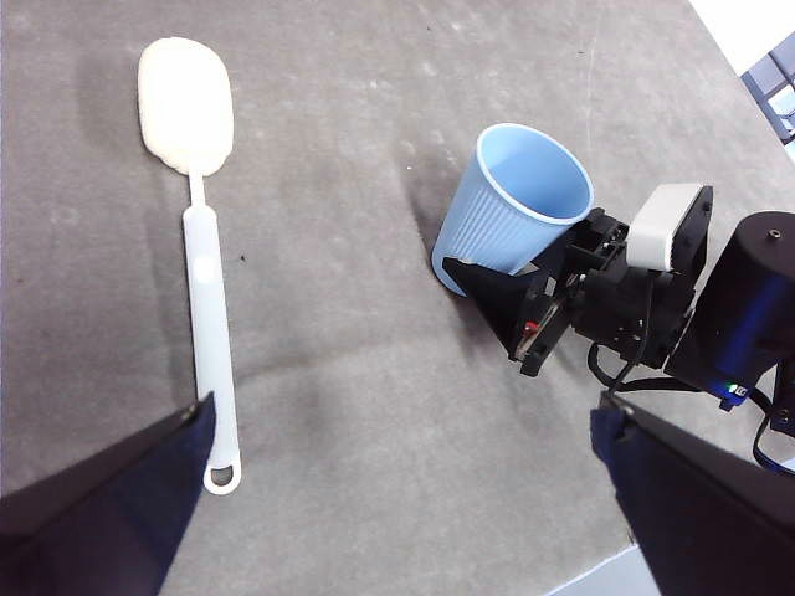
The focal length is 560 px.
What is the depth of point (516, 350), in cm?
35.3
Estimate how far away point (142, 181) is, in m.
0.352
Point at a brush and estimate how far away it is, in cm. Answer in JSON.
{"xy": [205, 309], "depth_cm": 31.5}
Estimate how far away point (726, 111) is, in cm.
81.8
